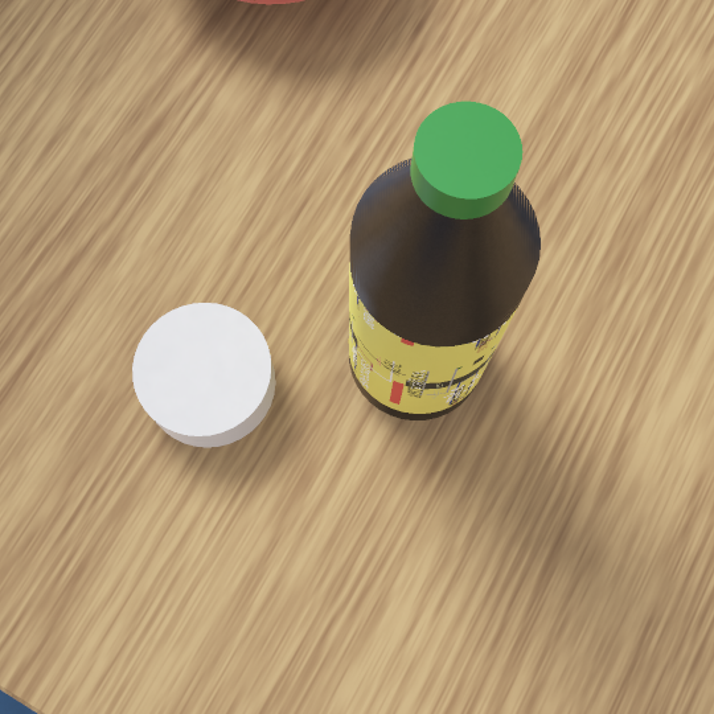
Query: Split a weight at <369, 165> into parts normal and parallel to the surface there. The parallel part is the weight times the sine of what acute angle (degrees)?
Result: 0°
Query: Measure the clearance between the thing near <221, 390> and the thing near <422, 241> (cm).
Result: 3.6cm
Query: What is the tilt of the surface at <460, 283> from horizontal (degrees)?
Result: 64°
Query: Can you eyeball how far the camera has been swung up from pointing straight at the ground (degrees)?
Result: 16°
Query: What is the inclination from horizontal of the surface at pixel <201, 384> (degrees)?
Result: 0°
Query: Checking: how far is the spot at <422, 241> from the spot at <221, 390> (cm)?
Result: 16.4cm
